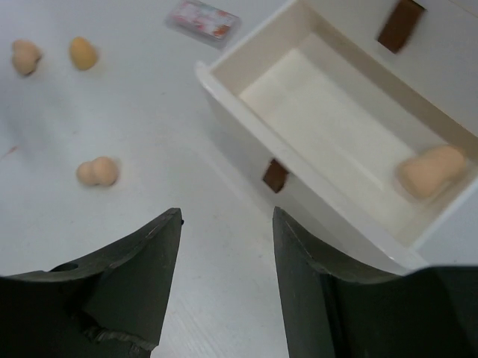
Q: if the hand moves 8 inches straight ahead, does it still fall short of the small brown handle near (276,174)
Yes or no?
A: No
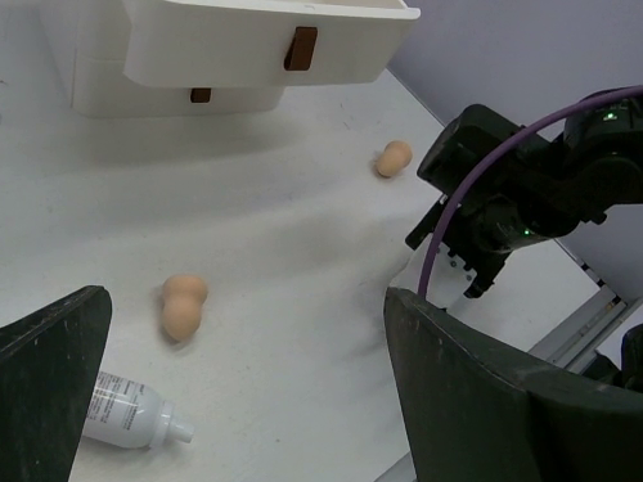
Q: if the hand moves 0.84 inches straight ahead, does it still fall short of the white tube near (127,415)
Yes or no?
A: Yes
